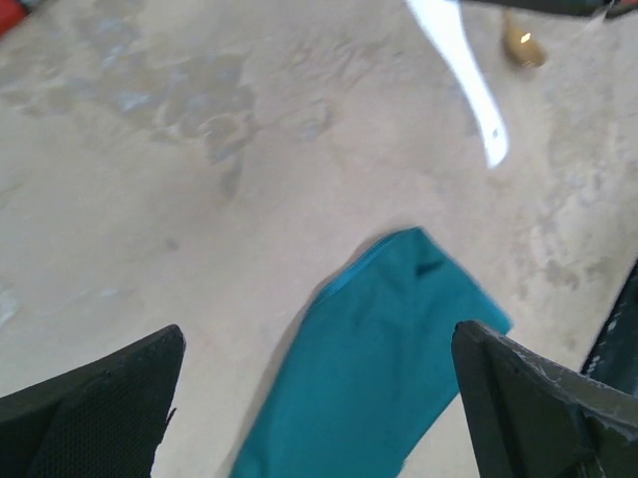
Prompt: Is the shiny gold spoon at pixel (527,54) left or right of the gripper, and by how much?
Response: The sideways correction needed to align the end effector with the shiny gold spoon at pixel (527,54) is 19.2 centimetres to the right.

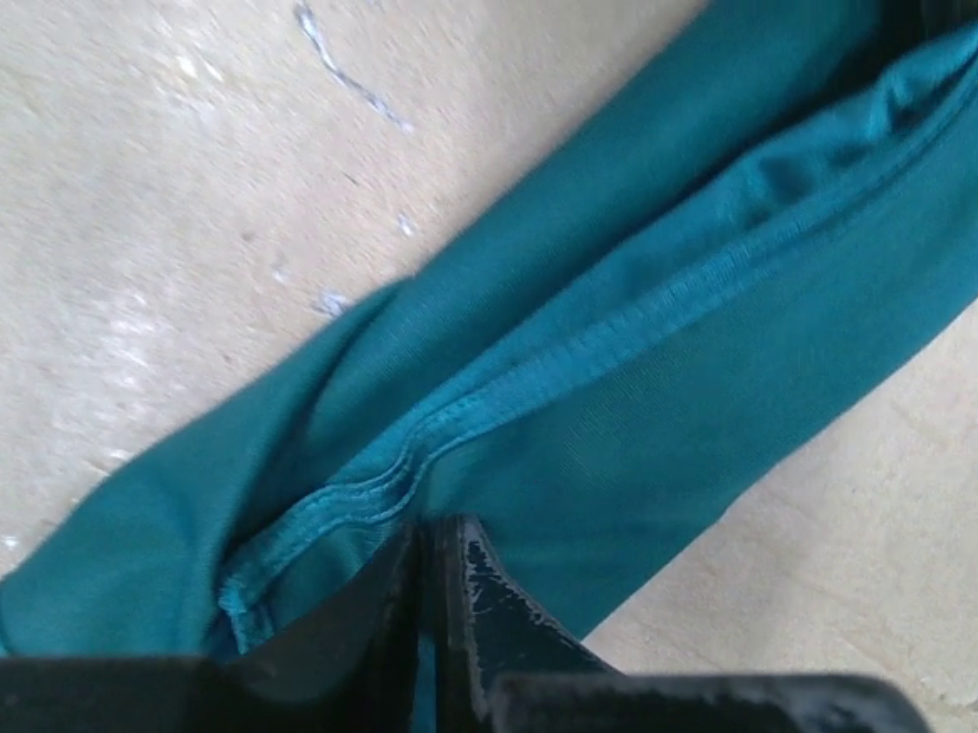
Prompt: Is the cloth at pixel (562,389) left or right of the gripper, and by how much?
Response: The sideways correction needed to align the end effector with the cloth at pixel (562,389) is 2.5 centimetres to the right.

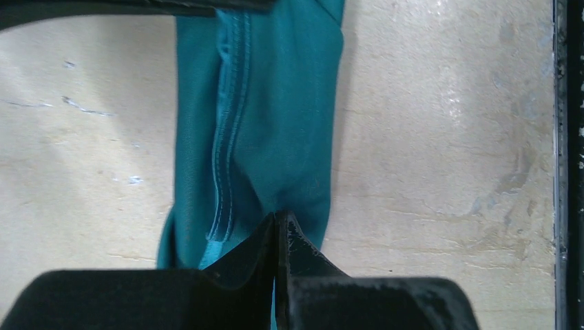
Prompt: Is the cloth at pixel (260,58) left or right of the gripper, and by how much?
Response: The sideways correction needed to align the end effector with the cloth at pixel (260,58) is 0.8 centimetres to the left.

